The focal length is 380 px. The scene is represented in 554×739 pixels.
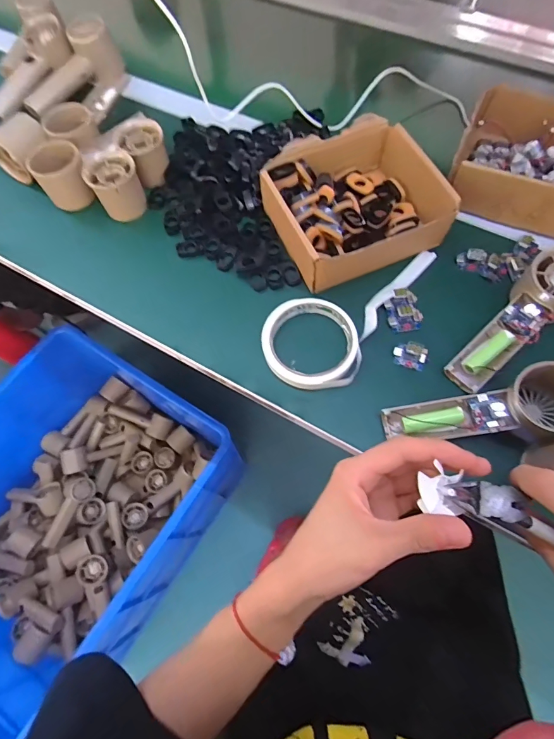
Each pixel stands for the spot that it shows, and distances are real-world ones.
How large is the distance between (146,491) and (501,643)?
792mm

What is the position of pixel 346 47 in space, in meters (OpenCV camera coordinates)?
(0.197, -0.915, 1.069)

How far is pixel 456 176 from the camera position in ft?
1.330

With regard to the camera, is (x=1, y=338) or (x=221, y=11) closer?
(x=1, y=338)

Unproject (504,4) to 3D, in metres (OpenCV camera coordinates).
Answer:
(0.439, -0.705, 0.725)

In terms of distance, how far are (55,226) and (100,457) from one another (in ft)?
2.106

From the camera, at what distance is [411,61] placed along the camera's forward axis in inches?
37.16

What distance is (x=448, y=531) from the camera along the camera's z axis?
21.7 centimetres

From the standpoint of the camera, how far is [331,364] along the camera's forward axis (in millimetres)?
372

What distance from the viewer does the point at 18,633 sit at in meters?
0.744

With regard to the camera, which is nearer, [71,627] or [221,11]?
[71,627]

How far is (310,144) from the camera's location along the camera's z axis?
1.334 ft

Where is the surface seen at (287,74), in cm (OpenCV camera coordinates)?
(3.2, -90.9, 115.6)

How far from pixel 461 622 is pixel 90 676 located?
14.98 inches

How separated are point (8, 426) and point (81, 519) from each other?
10.58 inches

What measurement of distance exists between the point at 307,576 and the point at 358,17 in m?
1.197

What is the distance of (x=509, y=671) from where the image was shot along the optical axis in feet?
1.280

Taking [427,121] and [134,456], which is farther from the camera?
[134,456]

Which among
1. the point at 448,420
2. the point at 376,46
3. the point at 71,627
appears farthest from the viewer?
the point at 376,46

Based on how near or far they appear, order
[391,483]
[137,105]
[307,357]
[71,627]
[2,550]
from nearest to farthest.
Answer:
[391,483] → [307,357] → [137,105] → [71,627] → [2,550]

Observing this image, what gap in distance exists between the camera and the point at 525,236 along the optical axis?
1.335ft

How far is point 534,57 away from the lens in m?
0.633

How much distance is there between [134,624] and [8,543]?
1.064 ft
